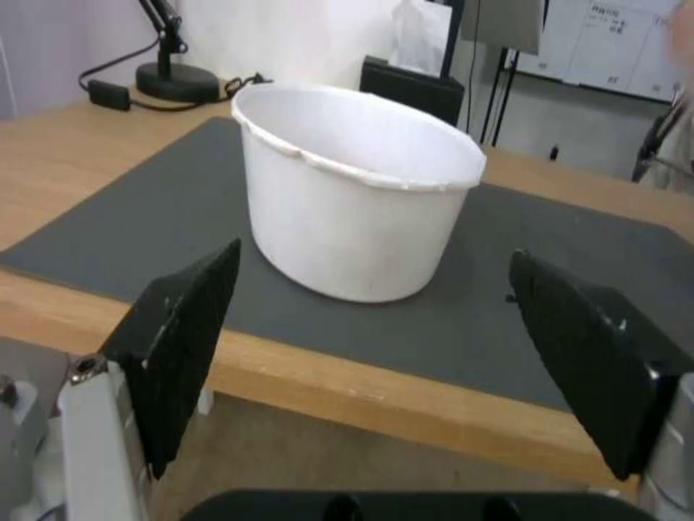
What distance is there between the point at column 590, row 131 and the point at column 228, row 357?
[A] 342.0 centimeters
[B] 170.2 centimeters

[A]

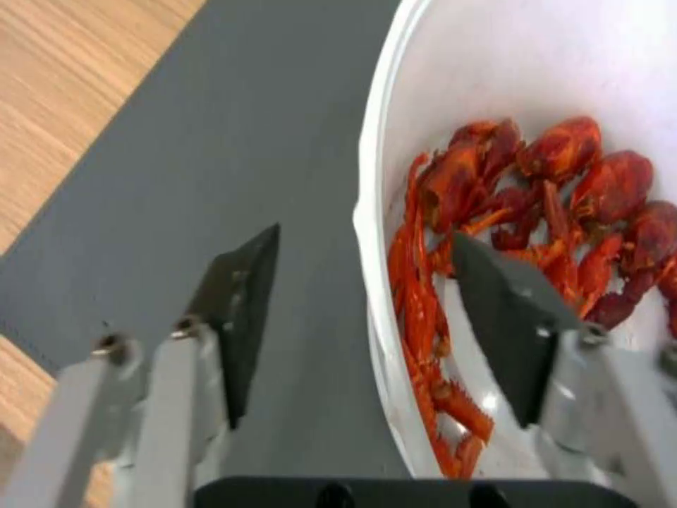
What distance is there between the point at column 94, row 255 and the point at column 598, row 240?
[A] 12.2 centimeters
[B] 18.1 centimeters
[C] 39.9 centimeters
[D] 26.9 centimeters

[D]

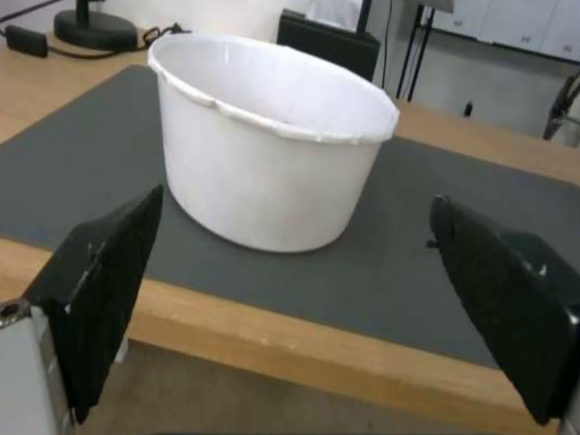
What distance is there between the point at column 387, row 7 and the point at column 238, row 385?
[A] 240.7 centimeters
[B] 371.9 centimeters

[A]

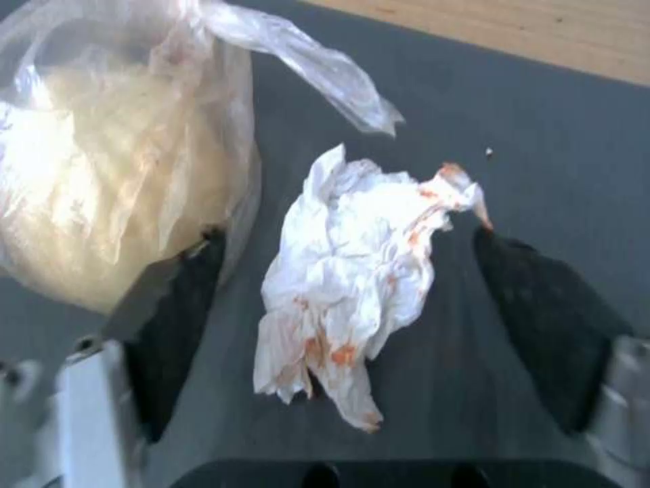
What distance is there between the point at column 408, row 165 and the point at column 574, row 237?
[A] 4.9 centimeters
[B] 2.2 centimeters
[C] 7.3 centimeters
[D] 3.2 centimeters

[C]

